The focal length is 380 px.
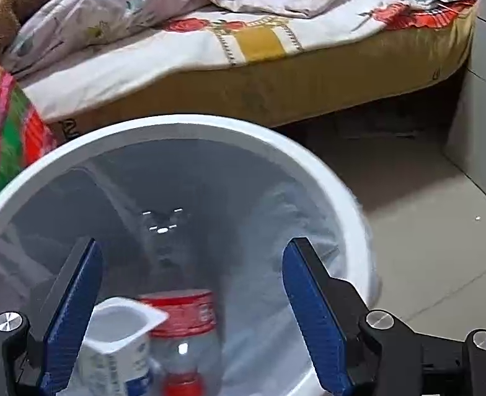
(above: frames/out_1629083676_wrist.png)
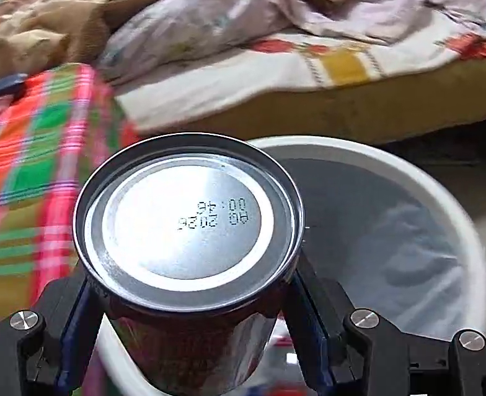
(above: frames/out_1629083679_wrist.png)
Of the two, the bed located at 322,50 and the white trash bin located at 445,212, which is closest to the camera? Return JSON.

{"value": "white trash bin"}

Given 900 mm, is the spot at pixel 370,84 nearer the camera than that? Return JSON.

{"value": true}

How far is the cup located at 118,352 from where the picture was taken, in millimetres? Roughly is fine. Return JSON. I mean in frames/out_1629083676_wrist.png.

{"value_mm": 228}

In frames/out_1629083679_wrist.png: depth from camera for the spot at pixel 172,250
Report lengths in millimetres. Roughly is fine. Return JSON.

{"value_mm": 76}

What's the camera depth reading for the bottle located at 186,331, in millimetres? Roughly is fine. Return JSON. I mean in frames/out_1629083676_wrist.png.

{"value_mm": 280}

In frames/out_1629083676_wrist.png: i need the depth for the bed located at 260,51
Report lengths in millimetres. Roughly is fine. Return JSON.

{"value_mm": 648}

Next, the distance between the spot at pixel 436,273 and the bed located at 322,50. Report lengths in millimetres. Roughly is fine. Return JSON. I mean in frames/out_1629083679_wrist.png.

{"value_mm": 606}

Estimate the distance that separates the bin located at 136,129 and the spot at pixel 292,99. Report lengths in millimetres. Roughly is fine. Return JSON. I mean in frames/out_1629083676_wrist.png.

{"value_mm": 481}

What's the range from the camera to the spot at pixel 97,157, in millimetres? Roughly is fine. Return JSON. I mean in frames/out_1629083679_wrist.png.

{"value_mm": 366}

